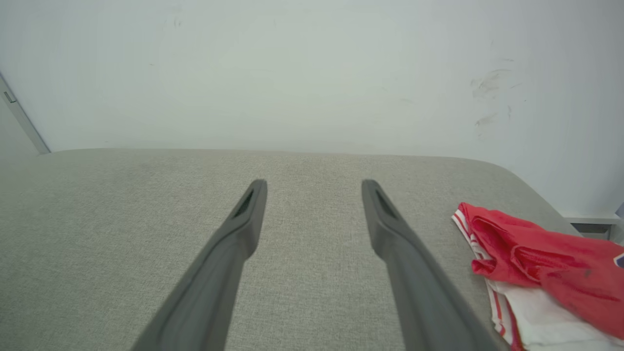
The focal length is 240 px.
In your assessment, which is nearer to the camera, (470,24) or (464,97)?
(470,24)

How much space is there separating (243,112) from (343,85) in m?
0.277

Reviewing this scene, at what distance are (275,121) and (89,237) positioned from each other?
465 millimetres

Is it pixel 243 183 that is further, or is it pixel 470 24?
pixel 470 24

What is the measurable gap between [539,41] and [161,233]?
0.798 meters

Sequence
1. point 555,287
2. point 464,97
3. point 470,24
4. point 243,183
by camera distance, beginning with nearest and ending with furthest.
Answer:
point 555,287 < point 243,183 < point 470,24 < point 464,97

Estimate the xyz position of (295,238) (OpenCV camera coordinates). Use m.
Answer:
(-0.019, 0.078, 0.287)

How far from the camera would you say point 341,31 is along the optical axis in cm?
53.1

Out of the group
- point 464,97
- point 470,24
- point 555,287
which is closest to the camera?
point 555,287

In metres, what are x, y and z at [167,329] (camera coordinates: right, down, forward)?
(-0.032, 0.035, 0.052)

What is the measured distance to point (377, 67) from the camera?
0.559m

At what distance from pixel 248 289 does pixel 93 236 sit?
0.752 ft

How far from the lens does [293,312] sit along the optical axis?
218 mm

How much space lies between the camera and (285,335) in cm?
20.4

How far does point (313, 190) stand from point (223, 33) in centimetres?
45.8

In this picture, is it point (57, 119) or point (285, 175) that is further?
point (57, 119)

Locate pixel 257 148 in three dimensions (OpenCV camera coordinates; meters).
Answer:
(-0.158, -0.074, 0.705)

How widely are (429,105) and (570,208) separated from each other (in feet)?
1.871

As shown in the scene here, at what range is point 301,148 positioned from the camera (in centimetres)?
68.9

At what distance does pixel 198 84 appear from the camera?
2.062 ft

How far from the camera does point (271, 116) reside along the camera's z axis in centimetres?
64.9

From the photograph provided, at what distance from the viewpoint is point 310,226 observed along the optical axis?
0.992ft

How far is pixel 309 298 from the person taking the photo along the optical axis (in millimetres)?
227
